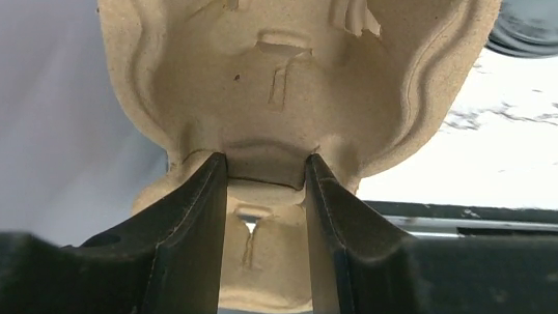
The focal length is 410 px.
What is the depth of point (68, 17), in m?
0.22
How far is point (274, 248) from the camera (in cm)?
21.6
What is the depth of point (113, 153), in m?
0.29
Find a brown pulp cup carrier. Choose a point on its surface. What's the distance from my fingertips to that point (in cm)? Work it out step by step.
Where the fingertips would meet: at (267, 159), depth ≈ 14.9 cm
Brown pulp cup carrier: at (299, 4), depth ≈ 14.9 cm
Ahead = object depth − fingertip depth = 14.9 − 14.9 = 0.0 cm
Right of the fingertips ≈ 1.2 cm
Down from the fingertips ≈ -5.7 cm
Total distance = √(ahead² + right² + down²) = √(0.0² + 1.2² + (-5.7)²) = 5.8 cm
